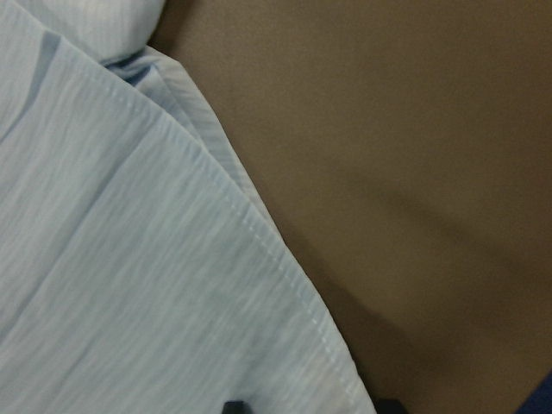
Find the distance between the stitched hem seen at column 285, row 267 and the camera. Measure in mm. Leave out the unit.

150

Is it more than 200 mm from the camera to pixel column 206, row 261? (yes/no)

no

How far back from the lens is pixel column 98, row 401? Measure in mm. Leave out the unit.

161

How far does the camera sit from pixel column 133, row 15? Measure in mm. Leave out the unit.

158

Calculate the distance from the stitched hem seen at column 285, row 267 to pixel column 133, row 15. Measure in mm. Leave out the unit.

116

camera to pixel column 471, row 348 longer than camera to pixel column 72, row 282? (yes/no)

no

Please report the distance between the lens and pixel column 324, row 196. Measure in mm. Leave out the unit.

153

